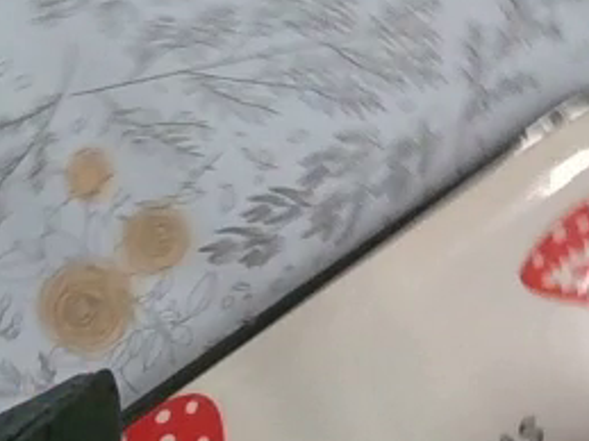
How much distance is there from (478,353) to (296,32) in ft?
0.505

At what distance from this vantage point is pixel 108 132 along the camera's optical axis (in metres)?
0.424

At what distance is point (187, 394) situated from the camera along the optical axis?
1.316ft

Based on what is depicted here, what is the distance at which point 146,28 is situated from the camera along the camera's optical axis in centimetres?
42.6

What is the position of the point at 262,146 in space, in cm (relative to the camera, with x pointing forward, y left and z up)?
(41.7, 1.2, 3.0)

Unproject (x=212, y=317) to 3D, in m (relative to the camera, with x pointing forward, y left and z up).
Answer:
(0.414, 0.033, -0.041)

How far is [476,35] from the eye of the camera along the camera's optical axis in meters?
0.410

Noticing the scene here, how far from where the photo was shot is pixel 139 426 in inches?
15.73

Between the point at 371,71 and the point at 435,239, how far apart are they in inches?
2.99

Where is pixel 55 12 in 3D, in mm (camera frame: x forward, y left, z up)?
(430, 99, 87)

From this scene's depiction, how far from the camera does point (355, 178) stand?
0.411 meters

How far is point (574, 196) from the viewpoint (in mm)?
397

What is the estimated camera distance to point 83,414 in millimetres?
138

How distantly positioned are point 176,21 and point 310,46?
0.188 feet

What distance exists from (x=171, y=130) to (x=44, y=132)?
0.054 metres

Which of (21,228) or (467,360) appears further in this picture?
(21,228)

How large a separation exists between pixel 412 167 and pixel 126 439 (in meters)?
0.162

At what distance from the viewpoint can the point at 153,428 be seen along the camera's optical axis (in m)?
0.403

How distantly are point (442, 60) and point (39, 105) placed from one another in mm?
170
